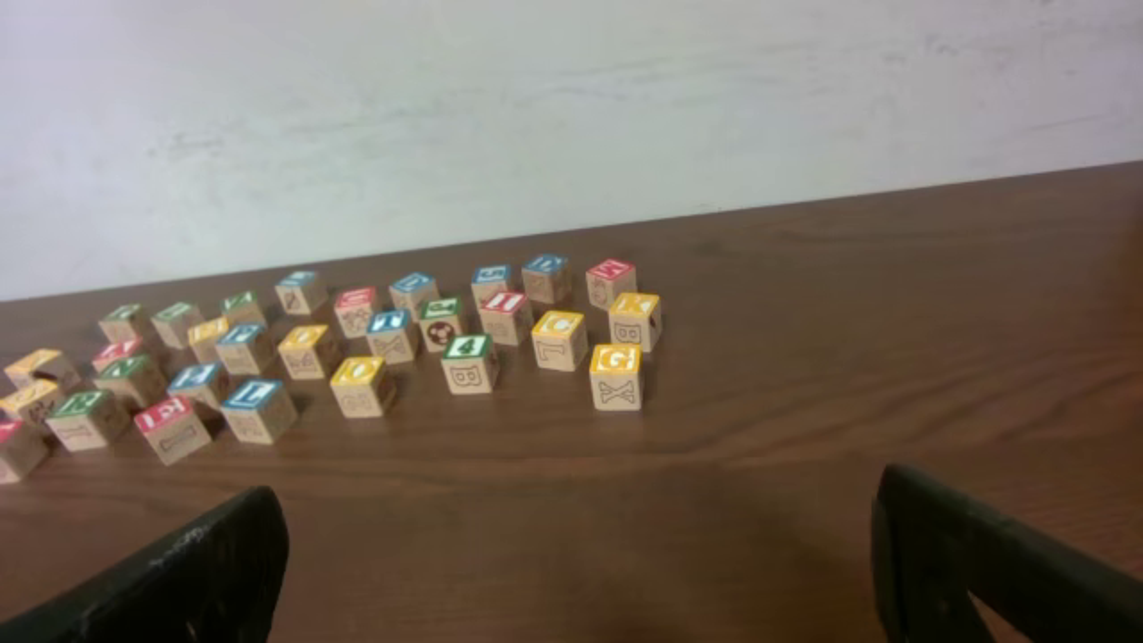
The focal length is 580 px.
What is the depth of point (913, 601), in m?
0.085
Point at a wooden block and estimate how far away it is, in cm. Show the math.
Pixel: (617, 374)
Edge pixels: (616, 345), (616, 409)
Span in the image = 409 - 345 = 64 px
Real span ≈ 4.0 cm
Distance from the camera = focal length × real span / span in the image = 580 × 4.0 / 64 = 36.2 cm
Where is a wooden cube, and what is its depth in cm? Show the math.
Pixel: (90, 420)
Edge pixels: (70, 396), (107, 445)
Span in the image = √((107 - 70)² + (445 - 396)²) = 61 px
Real span ≈ 4.4 cm
Distance from the camera = focal length × real span / span in the image = 580 × 4.4 / 61 = 41.8 cm
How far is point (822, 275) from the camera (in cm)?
46.6
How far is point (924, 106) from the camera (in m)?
0.540
